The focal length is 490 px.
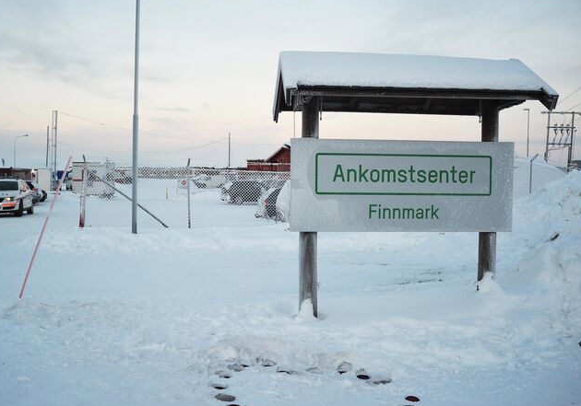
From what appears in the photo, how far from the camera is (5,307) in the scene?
6.60 metres

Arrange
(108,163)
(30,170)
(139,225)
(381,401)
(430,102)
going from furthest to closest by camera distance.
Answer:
(30,170)
(108,163)
(139,225)
(430,102)
(381,401)

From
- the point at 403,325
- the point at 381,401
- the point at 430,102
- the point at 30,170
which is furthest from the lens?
the point at 30,170

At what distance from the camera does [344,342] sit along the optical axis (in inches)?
215

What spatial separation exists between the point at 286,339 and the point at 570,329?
3.32 m

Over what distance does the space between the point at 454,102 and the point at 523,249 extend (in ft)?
18.5

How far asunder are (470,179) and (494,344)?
2158mm

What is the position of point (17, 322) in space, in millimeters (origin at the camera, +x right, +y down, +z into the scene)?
(-3408, 1500, 5957)

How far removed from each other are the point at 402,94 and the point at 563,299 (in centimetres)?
334

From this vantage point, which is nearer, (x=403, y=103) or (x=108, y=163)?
(x=403, y=103)

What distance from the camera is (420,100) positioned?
23.5 ft

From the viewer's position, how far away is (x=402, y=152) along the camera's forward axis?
6370 mm

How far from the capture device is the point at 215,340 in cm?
549

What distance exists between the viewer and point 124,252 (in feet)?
40.1

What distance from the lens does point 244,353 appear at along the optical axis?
5.20 m

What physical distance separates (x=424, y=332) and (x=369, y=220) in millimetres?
1499

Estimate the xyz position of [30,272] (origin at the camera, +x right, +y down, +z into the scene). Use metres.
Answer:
(-5.03, 1.36, 9.22)

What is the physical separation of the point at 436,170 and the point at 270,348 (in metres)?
3.14

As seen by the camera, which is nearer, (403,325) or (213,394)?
(213,394)

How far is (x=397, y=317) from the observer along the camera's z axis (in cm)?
613

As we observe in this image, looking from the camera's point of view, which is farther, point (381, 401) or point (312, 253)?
point (312, 253)

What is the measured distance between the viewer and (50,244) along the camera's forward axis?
12.4 m

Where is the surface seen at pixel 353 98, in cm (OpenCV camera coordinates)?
(89, -149, 688)
